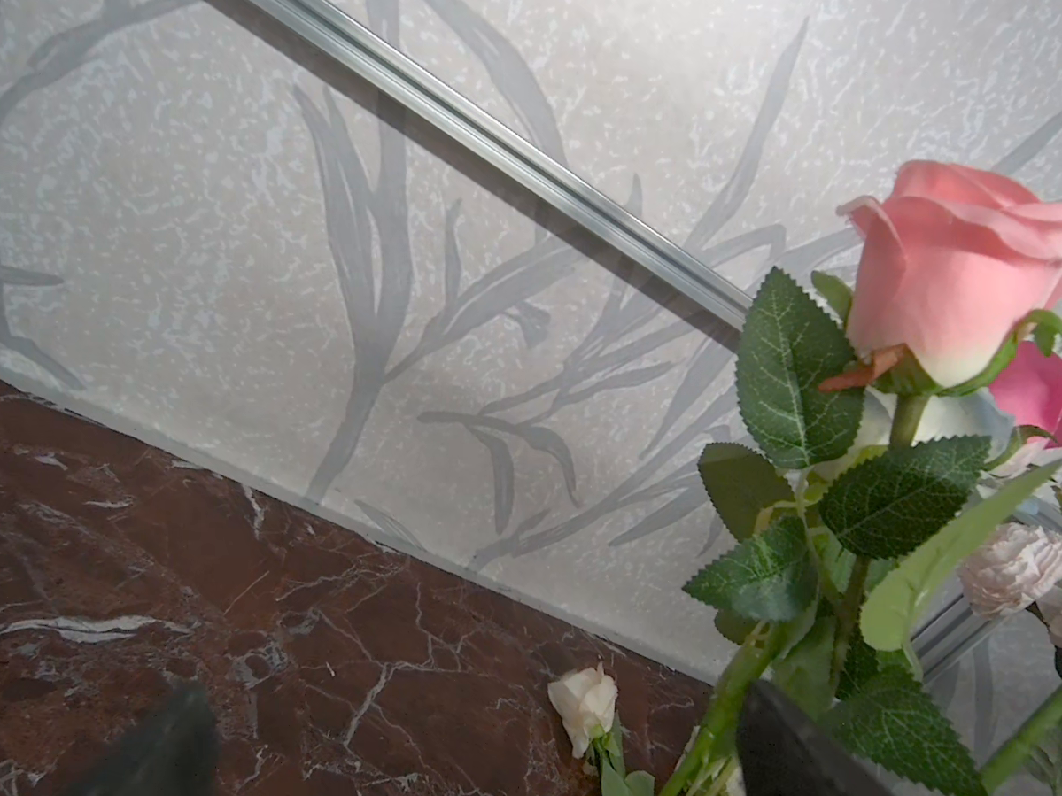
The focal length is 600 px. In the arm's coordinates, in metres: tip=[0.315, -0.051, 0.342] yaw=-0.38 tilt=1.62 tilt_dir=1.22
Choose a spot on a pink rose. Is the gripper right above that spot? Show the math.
Pink rose: at (970, 248)
Spot straight below the gripper: below the image
Offset right in the image ~ 0.081 m
Offset up in the image ~ 0.084 m
Image right, in the arm's axes = (cos(yaw), sin(yaw)) = (cos(-0.38), sin(-0.38)) = (0.929, -0.371)
Image up, in the arm's axes = (-sin(yaw), cos(yaw)) = (0.371, 0.929)
Move = offset right * image right + offset up * image up = 0.081 * (0.929, -0.371) + 0.084 * (0.371, 0.929) = (0.106, 0.048) m
Target = tip + move = (0.315, -0.051) + (0.106, 0.048) = (0.421, -0.003) m
Distance to move = sqrt(0.106**2 + 0.048**2) = 0.116 m
Lined up (within 0.02 m)? 0.116 >= 0.02, so no
